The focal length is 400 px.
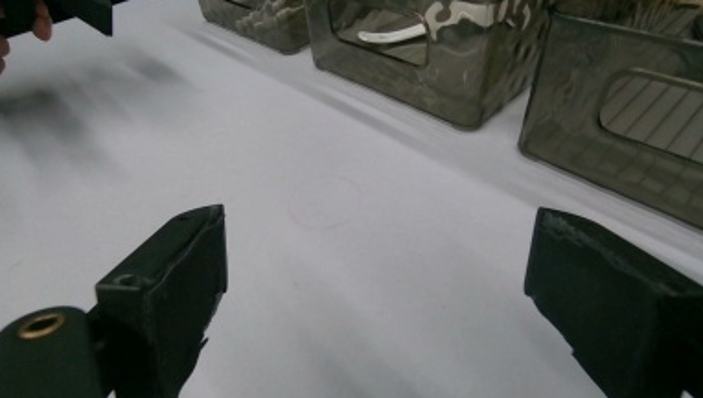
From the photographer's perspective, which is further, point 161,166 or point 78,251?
point 161,166

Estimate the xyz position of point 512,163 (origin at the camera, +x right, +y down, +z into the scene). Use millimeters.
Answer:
(86, -19, 218)

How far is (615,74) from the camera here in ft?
0.549

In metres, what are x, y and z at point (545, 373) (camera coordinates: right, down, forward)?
(0.068, 0.061, 0.142)

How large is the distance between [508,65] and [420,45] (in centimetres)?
11.0

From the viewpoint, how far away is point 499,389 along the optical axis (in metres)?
0.140

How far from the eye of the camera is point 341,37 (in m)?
0.278

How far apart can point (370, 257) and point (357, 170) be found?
60 mm

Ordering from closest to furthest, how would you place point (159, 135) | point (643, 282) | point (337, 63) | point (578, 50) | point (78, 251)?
point (643, 282) → point (578, 50) → point (78, 251) → point (159, 135) → point (337, 63)

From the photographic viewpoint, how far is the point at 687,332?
0.214 ft

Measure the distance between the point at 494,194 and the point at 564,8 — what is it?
8.9 cm

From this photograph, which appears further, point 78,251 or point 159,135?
point 159,135

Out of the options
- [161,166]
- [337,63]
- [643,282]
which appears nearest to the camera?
[643,282]

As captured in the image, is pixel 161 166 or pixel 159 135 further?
pixel 159 135

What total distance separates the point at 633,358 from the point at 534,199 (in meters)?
0.138

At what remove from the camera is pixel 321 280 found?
0.179m

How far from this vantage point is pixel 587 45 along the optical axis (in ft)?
0.552

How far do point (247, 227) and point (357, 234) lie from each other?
0.058m

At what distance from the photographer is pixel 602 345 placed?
0.077m

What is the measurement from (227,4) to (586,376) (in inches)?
15.07

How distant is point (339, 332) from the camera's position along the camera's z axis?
0.161m

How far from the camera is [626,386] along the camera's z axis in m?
0.071

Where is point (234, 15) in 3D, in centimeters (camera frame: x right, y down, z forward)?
(-10.8, -17.0, 36.4)
